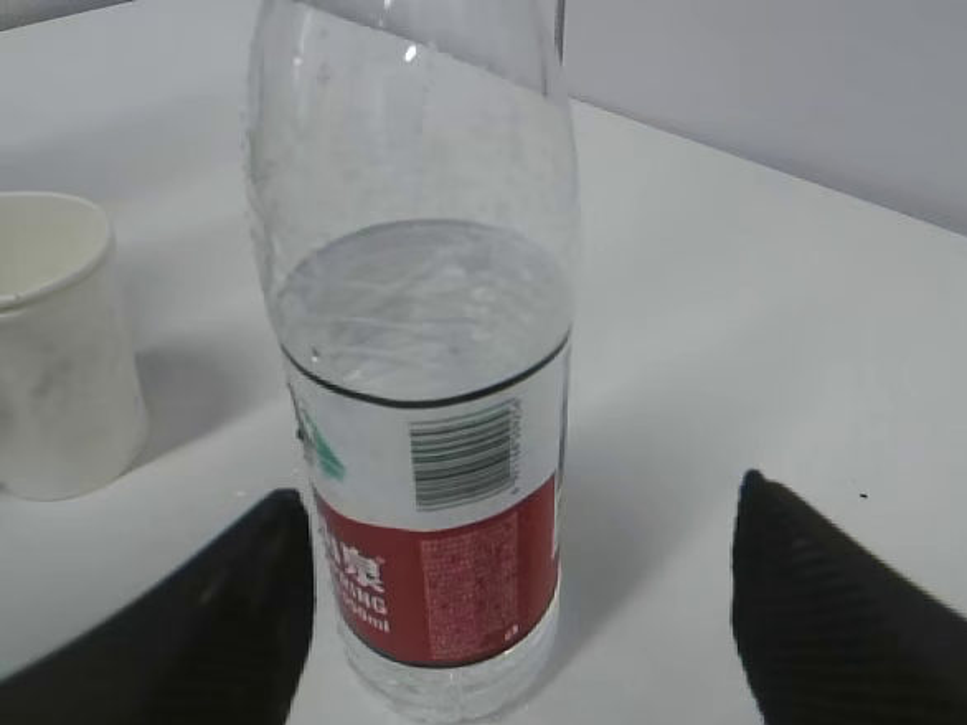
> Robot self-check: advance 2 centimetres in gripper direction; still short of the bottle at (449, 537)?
Yes
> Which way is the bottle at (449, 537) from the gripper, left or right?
Left
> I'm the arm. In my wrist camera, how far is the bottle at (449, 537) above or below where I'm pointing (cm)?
3.0 centimetres down
